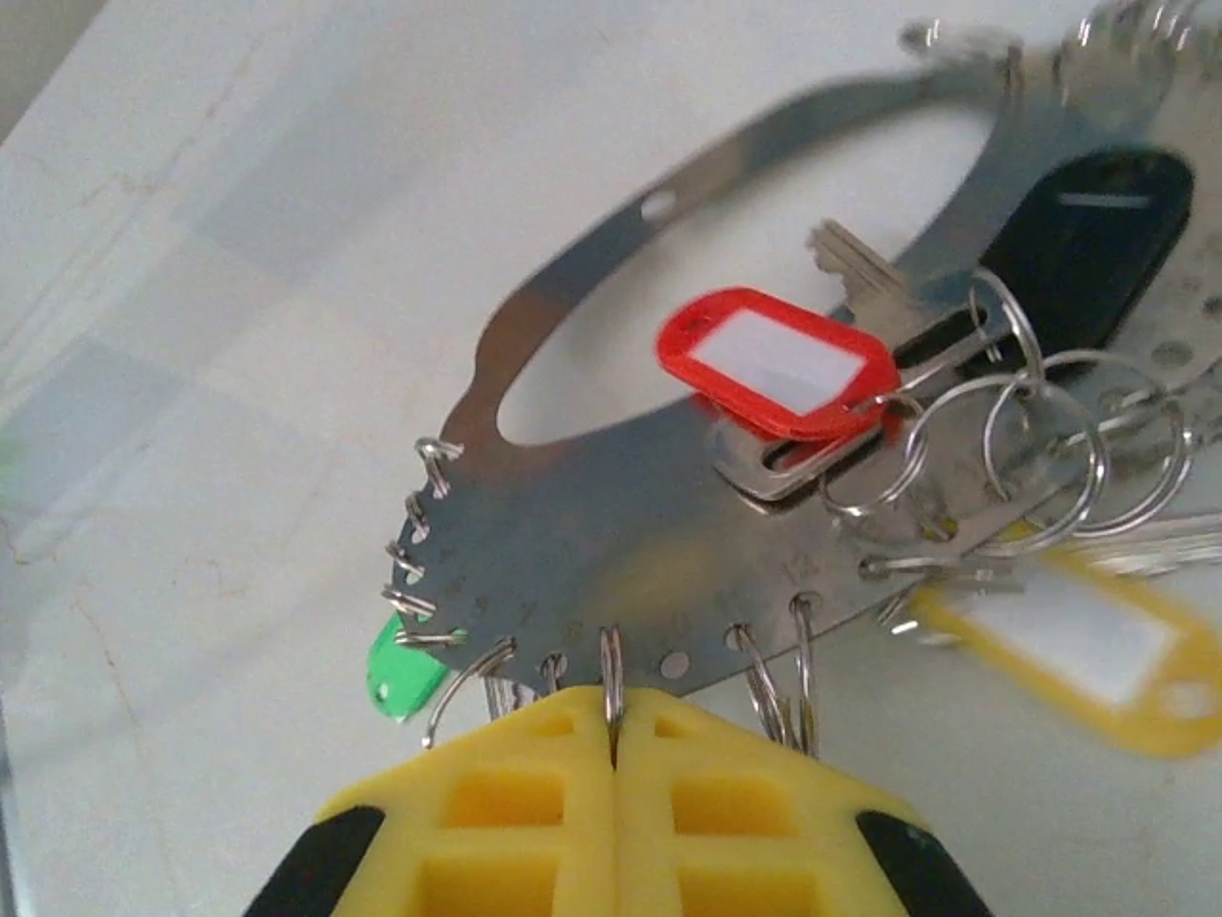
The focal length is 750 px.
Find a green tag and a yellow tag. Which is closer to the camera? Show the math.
Green tag: at (405, 677), depth ≈ 17.4 cm
Yellow tag: at (1117, 654), depth ≈ 11.2 cm
Depths: 11.2 < 17.4
Closer: yellow tag
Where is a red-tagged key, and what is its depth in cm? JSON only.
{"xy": [799, 373], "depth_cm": 11.9}
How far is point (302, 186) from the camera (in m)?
0.271
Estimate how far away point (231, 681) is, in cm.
20.8
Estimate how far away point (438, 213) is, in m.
0.228
